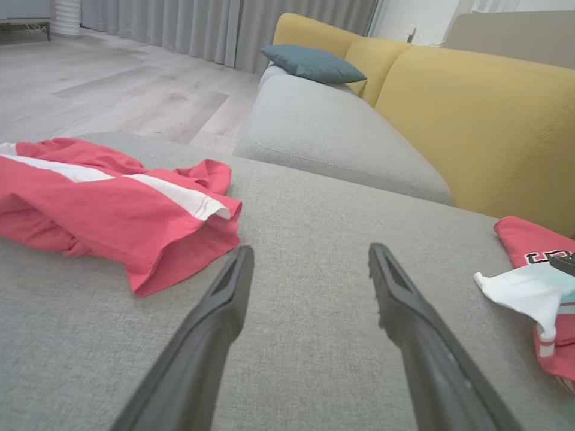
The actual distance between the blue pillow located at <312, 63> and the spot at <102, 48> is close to 2.1 meters.
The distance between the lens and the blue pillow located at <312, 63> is 1.6 meters.
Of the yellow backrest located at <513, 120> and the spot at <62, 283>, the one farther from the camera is the yellow backrest located at <513, 120>.
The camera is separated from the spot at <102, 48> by 2.6 meters.
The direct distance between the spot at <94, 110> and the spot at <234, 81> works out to 1.6 meters.
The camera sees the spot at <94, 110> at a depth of 1.4 meters.
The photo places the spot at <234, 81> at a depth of 2.8 meters.
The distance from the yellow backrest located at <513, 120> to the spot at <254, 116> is 0.6 meters.
